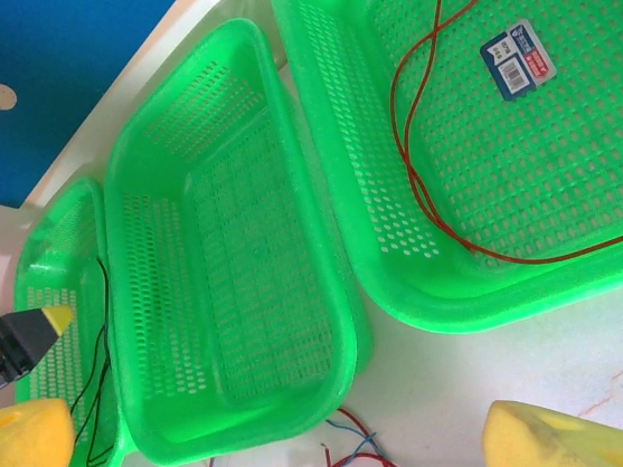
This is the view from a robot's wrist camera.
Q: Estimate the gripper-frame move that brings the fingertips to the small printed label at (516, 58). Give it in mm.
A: 173 millimetres to the right, 65 millimetres up, 282 millimetres forward.
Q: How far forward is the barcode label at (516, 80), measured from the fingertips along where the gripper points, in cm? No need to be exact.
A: About 27 centimetres.
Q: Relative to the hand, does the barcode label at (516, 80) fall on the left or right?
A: Right.
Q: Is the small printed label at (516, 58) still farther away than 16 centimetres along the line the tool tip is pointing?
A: Yes.
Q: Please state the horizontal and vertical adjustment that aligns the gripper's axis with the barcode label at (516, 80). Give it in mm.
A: 172 millimetres to the right, 50 millimetres up.
